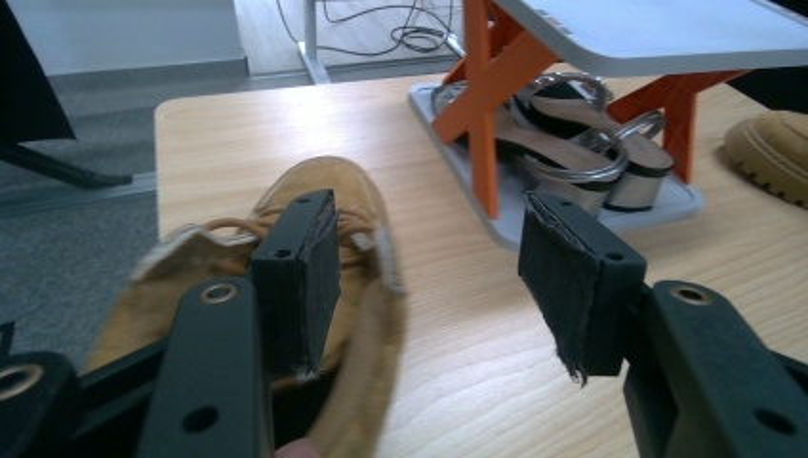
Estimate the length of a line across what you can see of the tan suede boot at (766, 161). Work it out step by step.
True size ≈ 8.8 cm
Edges: (766, 113), (766, 189)
Size in pixels = 189 - 113 = 76 px
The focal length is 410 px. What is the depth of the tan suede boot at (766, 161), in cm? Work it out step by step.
Distance from the camera = focal length * true size / size in pixels = 410 * 8.8 / 76 = 47.5 cm
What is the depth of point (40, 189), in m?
1.093
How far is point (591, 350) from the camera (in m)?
0.082
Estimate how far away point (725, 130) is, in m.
0.543
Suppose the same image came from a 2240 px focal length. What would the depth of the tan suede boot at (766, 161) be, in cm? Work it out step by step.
Distance from the camera = focal length * true size / size in pixels = 2240 * 8.8 / 76 = 259.4 cm
